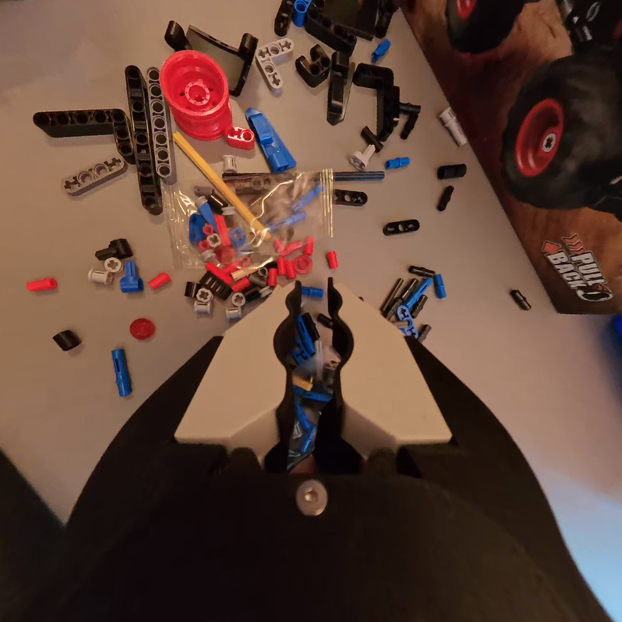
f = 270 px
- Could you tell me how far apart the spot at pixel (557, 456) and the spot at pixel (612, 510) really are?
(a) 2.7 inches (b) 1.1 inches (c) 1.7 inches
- (a) 2.7 inches
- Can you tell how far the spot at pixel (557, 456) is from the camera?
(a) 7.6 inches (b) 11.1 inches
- (a) 7.6 inches
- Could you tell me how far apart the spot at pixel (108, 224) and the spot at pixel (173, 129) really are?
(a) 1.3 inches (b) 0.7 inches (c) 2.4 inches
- (c) 2.4 inches
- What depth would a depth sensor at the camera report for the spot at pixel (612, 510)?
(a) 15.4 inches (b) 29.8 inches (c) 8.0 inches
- (c) 8.0 inches
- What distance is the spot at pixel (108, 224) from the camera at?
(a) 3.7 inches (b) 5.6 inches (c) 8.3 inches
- (b) 5.6 inches
